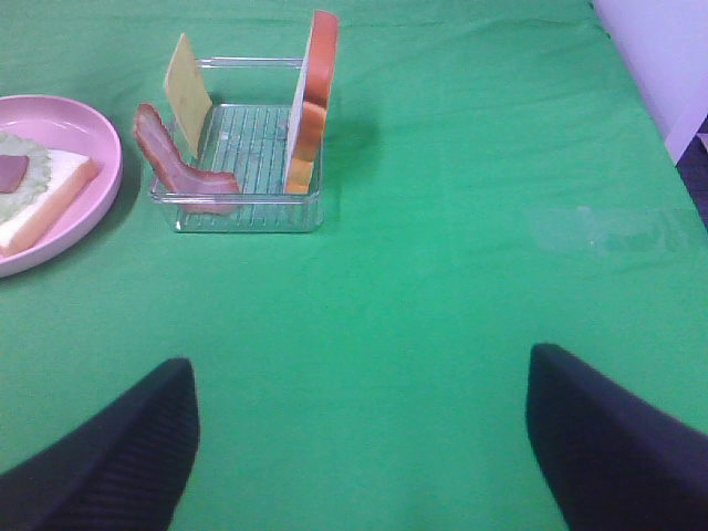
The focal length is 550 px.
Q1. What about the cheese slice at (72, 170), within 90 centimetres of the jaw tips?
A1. Yes.

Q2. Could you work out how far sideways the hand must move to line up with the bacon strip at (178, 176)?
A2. Left by 14 centimetres.

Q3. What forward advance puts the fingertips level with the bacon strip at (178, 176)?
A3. 36 centimetres.

